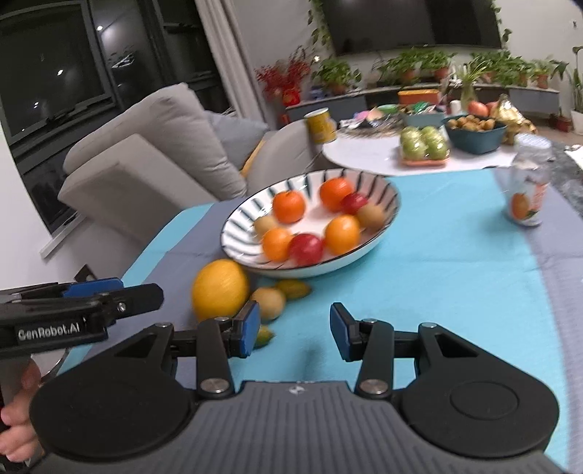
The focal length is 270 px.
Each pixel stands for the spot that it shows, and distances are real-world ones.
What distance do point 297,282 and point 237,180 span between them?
0.522 m

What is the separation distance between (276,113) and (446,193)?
234.1cm

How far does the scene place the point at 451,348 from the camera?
7.1cm

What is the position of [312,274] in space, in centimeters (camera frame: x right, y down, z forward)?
(1.3, 2.6, 21.1)

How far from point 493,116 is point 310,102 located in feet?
5.679

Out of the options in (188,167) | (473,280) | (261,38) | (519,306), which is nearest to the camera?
(519,306)

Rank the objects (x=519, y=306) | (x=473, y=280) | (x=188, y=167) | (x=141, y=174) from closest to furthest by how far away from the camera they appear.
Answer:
(x=519, y=306)
(x=473, y=280)
(x=141, y=174)
(x=188, y=167)

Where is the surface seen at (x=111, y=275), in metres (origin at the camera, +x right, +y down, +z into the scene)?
(-0.788, 0.145, 0.963)

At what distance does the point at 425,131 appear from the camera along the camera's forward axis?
2.067 ft

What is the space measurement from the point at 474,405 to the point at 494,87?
8.755 feet

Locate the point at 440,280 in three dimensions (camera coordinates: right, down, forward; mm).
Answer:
(115, 31, 190)

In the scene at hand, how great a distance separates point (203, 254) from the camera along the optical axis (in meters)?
0.316

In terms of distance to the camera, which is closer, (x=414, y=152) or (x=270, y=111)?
(x=414, y=152)

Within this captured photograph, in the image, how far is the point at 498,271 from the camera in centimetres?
17.5

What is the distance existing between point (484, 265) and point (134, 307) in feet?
0.873

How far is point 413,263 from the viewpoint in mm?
214

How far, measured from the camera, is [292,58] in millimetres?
1987

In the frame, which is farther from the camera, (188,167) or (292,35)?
(292,35)

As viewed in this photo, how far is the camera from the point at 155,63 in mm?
1367

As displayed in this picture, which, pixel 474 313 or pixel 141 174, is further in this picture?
pixel 141 174

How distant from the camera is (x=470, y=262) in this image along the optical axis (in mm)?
193

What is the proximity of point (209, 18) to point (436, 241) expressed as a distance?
2424 mm

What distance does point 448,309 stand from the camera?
168 mm
